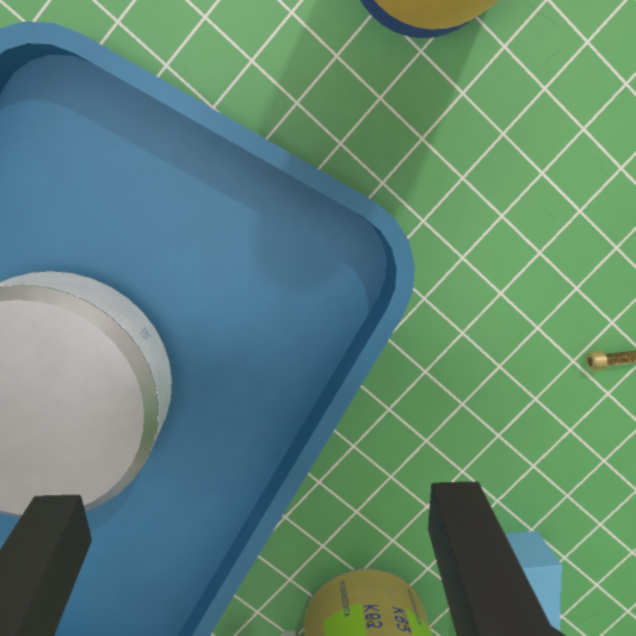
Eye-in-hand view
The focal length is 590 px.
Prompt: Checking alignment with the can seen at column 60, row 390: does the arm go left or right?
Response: left

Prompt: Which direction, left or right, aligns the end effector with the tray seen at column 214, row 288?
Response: left

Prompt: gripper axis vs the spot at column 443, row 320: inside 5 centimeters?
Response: no

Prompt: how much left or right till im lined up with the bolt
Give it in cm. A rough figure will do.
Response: 13 centimeters to the right

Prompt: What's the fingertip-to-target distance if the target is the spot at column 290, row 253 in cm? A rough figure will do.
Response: 13 centimeters

